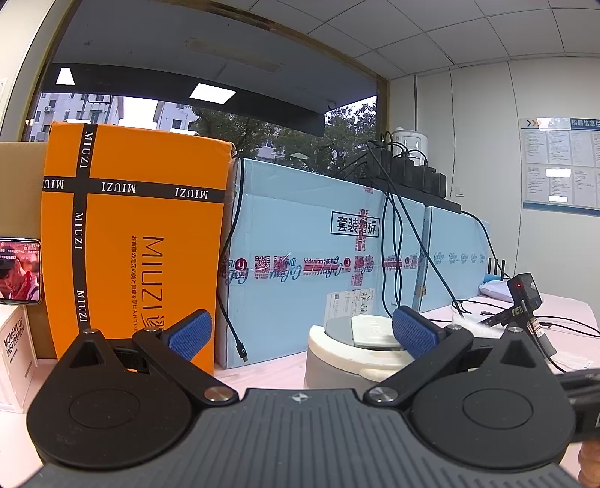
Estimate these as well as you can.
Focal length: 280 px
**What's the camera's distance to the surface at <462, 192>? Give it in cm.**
approx. 232.9 cm

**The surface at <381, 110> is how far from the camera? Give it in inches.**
approx. 119.0 in

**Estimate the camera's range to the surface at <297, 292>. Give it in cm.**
approx. 43.3 cm

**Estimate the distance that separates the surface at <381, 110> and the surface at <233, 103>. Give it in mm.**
approx. 2102 mm

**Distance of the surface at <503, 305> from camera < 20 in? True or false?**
false

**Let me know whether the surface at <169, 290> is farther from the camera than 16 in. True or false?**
false

